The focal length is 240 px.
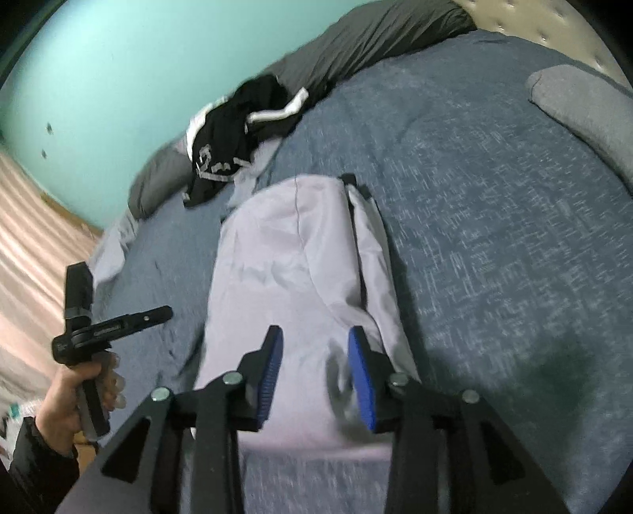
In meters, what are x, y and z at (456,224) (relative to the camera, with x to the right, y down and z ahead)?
(0.143, -0.049, 0.214)

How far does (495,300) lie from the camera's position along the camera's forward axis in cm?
15.9

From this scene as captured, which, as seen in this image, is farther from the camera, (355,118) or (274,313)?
(355,118)

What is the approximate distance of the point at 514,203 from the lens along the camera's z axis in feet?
0.592

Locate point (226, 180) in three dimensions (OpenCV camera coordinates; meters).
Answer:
(-0.250, -0.259, 0.619)

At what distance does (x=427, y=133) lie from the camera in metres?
0.304

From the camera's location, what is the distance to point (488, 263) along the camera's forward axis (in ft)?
0.581

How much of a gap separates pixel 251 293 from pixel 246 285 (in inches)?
0.73

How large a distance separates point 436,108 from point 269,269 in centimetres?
39.7

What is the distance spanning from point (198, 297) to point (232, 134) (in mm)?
497

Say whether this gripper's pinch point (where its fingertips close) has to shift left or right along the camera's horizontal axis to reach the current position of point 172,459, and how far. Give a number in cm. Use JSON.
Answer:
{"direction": "left", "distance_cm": 4.1}

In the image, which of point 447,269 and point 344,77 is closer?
point 447,269

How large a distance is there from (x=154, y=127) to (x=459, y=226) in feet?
4.967

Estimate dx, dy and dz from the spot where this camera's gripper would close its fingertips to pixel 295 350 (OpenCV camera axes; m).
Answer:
(-0.018, 0.028, 0.065)

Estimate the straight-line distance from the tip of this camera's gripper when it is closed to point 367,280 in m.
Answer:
0.086

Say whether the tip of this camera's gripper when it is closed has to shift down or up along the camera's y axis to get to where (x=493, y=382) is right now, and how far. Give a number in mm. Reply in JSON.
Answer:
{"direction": "down", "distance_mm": 43}

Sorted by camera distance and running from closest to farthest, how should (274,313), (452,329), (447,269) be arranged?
(452,329), (447,269), (274,313)

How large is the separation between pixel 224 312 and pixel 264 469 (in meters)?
0.196

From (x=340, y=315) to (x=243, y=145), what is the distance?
622 mm

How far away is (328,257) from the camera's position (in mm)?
227

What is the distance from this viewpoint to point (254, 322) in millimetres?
247

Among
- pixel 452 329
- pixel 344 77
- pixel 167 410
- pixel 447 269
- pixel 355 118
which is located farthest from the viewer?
pixel 344 77

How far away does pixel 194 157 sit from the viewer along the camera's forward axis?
67.3cm

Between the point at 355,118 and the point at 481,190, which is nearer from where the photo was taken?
the point at 481,190

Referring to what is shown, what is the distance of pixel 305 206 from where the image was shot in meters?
0.288

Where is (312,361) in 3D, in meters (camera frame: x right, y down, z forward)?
(-0.003, 0.067, 0.178)

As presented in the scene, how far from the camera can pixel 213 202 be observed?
0.625m
